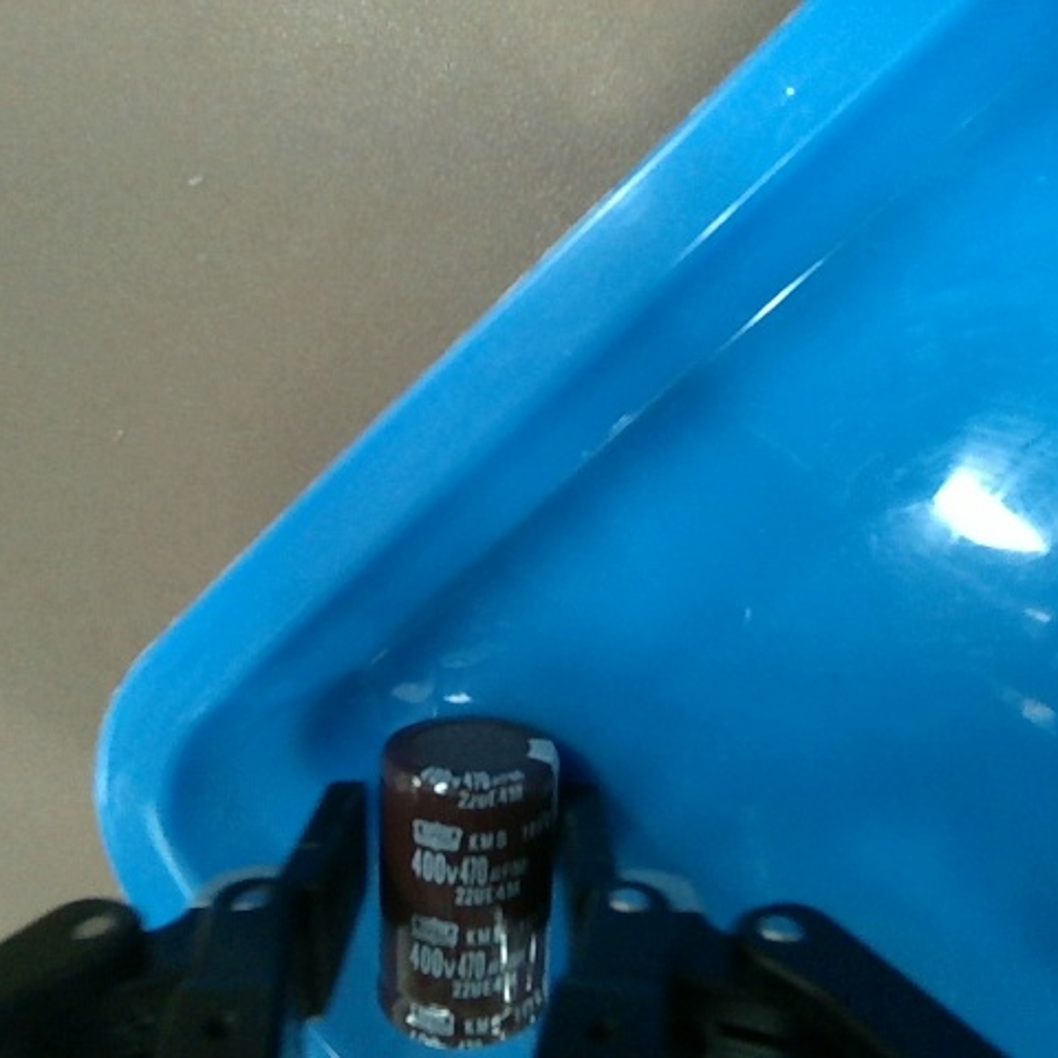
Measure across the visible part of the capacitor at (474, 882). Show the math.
Actual span: about 2.7 cm
Edge pixels: (382, 882), (552, 882)
Span in pixels = 552 - 382 = 170 px
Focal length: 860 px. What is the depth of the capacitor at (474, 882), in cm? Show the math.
Distance from the camera = focal length * actual span / span in pixels = 860 * 2.7 / 170 = 13.7 cm
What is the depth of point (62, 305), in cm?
16.2
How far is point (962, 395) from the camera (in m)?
0.129
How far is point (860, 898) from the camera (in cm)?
14.7
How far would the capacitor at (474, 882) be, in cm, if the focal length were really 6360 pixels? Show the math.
Distance from the camera = focal length * actual span / span in pixels = 6360 * 2.7 / 170 = 101.0 cm
